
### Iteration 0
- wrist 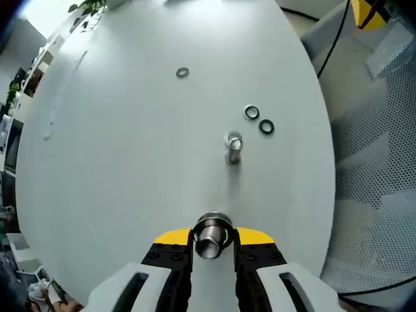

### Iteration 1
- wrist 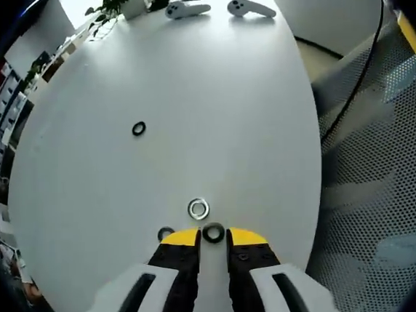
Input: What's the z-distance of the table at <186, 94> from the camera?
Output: About 0.181 meters
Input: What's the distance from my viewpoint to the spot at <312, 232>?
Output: About 0.110 meters
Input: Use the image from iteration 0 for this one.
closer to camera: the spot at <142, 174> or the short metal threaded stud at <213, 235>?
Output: The short metal threaded stud at <213, 235>
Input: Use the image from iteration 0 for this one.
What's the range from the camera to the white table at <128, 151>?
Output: About 0.186 meters
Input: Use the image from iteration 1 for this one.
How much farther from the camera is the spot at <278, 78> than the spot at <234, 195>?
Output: About 0.044 meters
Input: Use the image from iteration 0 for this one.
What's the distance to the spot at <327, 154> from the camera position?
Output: About 0.154 meters
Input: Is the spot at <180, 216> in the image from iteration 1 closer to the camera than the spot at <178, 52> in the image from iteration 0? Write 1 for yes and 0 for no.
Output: 1
